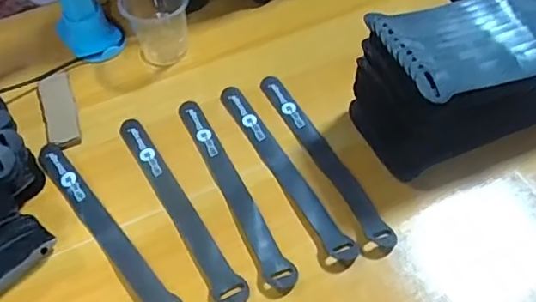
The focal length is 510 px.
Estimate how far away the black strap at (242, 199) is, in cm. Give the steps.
Edge pixels: (180, 107), (290, 290)
True size ≈ 17.9 cm
Size in pixels = sqrt((290 - 180)^2 + (290 - 107)^2) = 214 px
Depth = focal length * true size / size in pixels = 510 * 17.9 / 214 = 42.7 cm
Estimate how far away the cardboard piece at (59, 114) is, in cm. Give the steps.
Edge pixels: (53, 74), (67, 147)
True size ≈ 7.1 cm
Size in pixels = sqrt((67 - 53)^2 + (147 - 74)^2) = 74 px
Depth = focal length * true size / size in pixels = 510 * 7.1 / 74 = 48.9 cm
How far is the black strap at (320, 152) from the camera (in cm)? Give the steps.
Edge pixels: (267, 76), (391, 249)
True size ≈ 18.4 cm
Size in pixels = sqrt((391 - 267)^2 + (249 - 76)^2) = 213 px
Depth = focal length * true size / size in pixels = 510 * 18.4 / 213 = 44.1 cm
